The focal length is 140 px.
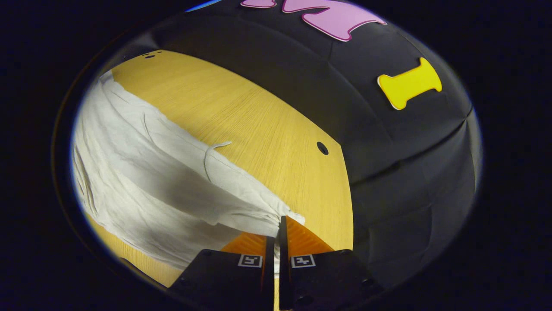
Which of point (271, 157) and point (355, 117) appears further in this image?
point (355, 117)

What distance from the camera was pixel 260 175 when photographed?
0.236 metres

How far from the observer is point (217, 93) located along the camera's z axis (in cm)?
29.1

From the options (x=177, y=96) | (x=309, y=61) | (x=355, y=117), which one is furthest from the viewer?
(x=355, y=117)

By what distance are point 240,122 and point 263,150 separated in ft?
0.294

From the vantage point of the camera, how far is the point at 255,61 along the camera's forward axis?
0.336 metres

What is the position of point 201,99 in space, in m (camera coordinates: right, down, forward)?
(-0.170, -0.152, 0.253)

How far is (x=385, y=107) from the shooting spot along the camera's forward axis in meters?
0.345

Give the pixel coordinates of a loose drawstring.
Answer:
(224, 144)

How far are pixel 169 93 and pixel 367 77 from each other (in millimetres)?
541

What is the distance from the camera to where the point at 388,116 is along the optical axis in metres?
0.371

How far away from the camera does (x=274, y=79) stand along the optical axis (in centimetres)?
38.9

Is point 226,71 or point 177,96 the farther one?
point 226,71

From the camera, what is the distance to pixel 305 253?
74mm

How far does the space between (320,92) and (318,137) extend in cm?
17.9

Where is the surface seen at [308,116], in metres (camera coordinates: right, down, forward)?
(0.124, -0.184, 0.502)

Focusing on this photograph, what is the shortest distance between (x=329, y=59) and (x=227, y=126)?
355 mm

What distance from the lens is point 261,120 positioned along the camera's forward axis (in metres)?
0.325

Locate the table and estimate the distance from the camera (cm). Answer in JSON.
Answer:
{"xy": [267, 125], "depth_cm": 32.9}
